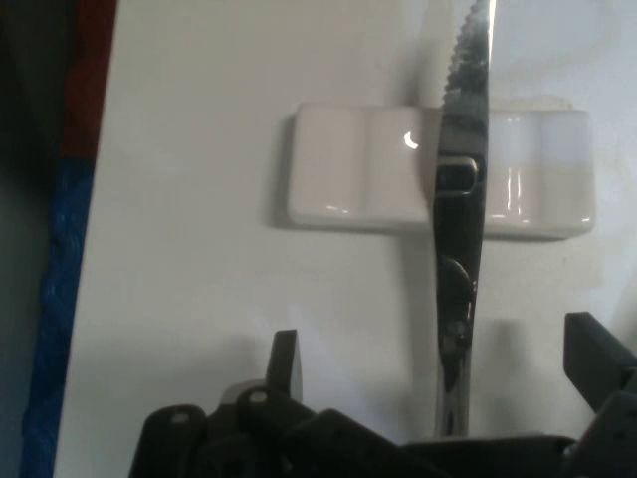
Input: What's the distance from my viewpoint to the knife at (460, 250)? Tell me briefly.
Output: 8.3 inches.
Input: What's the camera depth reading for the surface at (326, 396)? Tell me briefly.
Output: Maybe 9.2 inches.
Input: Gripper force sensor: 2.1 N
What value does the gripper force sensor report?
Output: The gripper force sensor reports 2.1 N.
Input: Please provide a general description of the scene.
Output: A shiny metal knife with a serrated blade lies across a glossy white rest on a pale, flat surface. Dark gripper parts are visible along the bottom and at the lower right. A red and blue textured strip runs along the left edge of the surface.
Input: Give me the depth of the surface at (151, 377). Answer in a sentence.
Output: It's about 9.4 inches away.
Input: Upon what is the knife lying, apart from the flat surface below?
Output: A glossy white rest.
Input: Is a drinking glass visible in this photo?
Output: No, there is no drinking glass visible.
